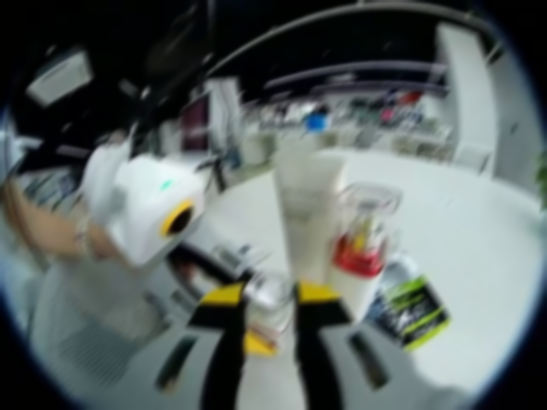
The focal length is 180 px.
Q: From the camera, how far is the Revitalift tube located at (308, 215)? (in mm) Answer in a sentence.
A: From where the picture was taken, the Revitalift tube located at (308, 215) is about 130 millimeters away.
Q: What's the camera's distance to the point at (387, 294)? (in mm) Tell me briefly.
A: The depth at the point at (387, 294) is 181 millimeters.
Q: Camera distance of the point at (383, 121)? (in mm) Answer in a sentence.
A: Measured from the camera, the point at (383, 121) is 3569 millimeters away.
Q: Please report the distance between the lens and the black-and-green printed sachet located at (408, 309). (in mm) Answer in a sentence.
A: The black-and-green printed sachet located at (408, 309) sits 147 millimeters from the camera.
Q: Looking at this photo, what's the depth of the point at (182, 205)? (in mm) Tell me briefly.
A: The depth at the point at (182, 205) is 93 millimeters.
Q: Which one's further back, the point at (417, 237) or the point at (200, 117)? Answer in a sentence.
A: For the point at (417, 237) versus the point at (200, 117), the deeper object is the point at (200, 117).
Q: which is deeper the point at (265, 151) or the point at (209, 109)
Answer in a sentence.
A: Seen from the camera, of the point at (265, 151) and the point at (209, 109) the further one is the point at (265, 151).
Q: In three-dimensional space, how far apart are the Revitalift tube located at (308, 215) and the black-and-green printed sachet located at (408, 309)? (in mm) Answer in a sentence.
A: The vector from the Revitalift tube located at (308, 215) to the black-and-green printed sachet located at (408, 309) has a length of 192 millimeters.
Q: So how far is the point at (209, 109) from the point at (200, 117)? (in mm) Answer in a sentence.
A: The actual distance between the point at (209, 109) and the point at (200, 117) is close to 71 millimeters.
